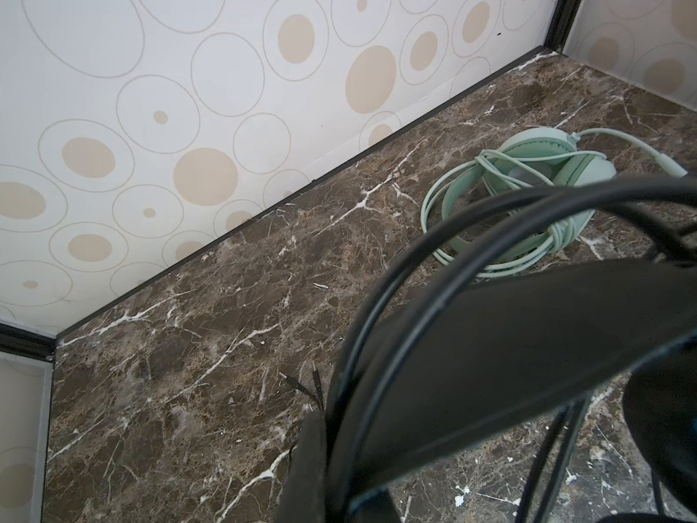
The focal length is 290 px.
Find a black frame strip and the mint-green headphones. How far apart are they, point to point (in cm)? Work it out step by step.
Black frame strip: at (510, 66), depth ≈ 61.0 cm
Mint-green headphones: at (539, 157), depth ≈ 37.1 cm
Offset in the image plane ≈ 27.8 cm
Depth offset = 61.0 - 37.1 = 23.9 cm
Total distance = √(offset in the image plane² + depth offset²) = √(27.8² + 23.9²) = 36.7 cm
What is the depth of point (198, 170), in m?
0.492
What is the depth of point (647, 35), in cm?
50.9
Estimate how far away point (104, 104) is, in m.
0.377
